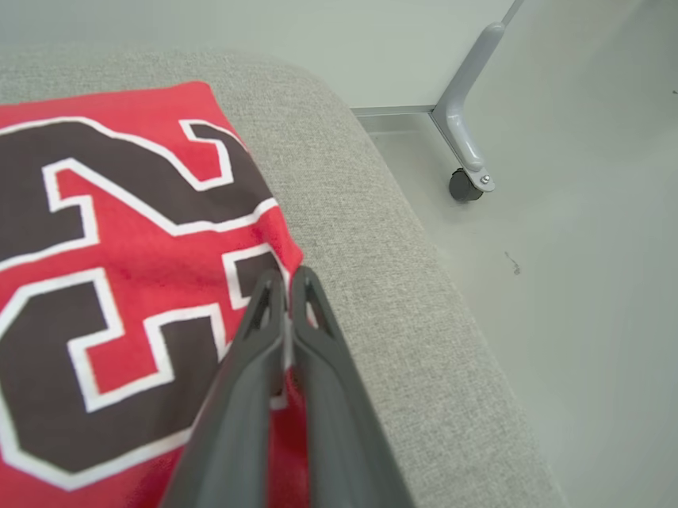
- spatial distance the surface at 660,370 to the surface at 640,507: 25.1 centimeters
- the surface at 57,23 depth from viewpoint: 38.5 centimeters
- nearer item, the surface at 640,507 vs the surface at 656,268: the surface at 640,507
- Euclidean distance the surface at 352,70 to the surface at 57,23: 41.6 centimeters
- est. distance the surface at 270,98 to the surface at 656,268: 97.1 centimeters
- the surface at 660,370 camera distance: 77.1 centimeters
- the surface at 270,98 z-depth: 22.7 centimeters
